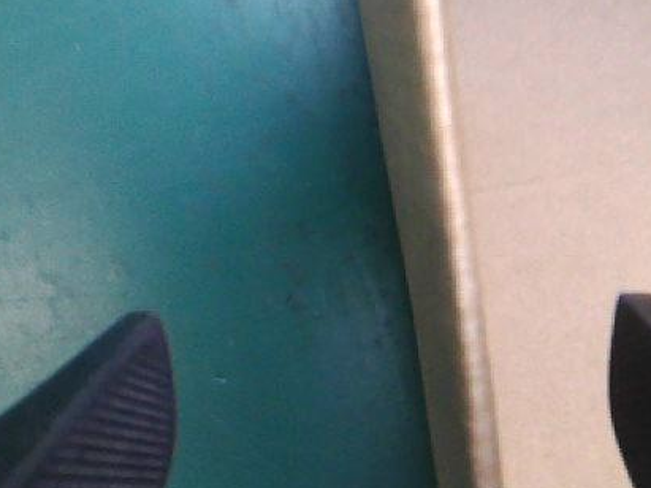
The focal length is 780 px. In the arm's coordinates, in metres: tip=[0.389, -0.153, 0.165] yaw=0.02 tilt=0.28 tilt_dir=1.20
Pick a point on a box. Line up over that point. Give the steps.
Box: pixel (629, 15)
Where the gripper would land: (353, 244)
Gap right in the image ≈ 0.071 m
Gap up in the image ≈ 0.057 m
Image right, in the arm's axes = (cos(yaw), sin(yaw)) = (cos(0.02), sin(0.02)) = (1.000, 0.020)
Image up, in the arm's axes = (-sin(yaw), cos(yaw)) = (-0.020, 1.000)
Move = gap right · image right + gap up · image up = 0.071 · (1.000, 0.020) + 0.057 · (-0.020, 1.000) = (0.070, 0.058) m
Target = tip + move = (0.389, -0.153) + (0.070, 0.058) = (0.459, -0.095) m
Length of the move = √(0.070² + 0.058²) = 0.091 m
Lined up before moving (within 0.02 m)? 0.091 ≥ 0.02, so no
